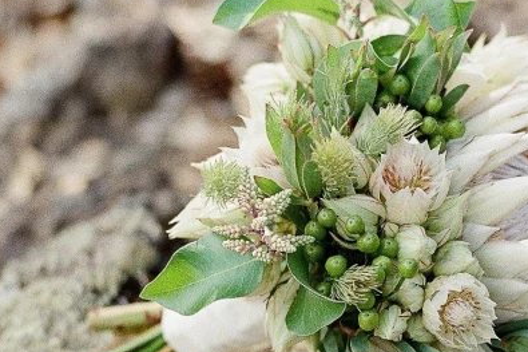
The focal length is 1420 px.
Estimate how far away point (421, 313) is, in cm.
73.1
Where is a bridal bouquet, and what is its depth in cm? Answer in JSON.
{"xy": [394, 210], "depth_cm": 73.0}
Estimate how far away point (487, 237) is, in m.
0.75
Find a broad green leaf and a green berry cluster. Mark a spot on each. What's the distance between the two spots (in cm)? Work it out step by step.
Broad green leaf: at (274, 3), depth ≈ 78.0 cm
Green berry cluster: at (353, 254), depth ≈ 74.2 cm
Offset across the image ≈ 14.2 cm
Depth offset = 78.0 − 74.2 = 3.8 cm
Total distance = √(offset across the image² + depth offset²) = √(14.2² + 3.8²) = 14.7 cm
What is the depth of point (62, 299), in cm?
95.1
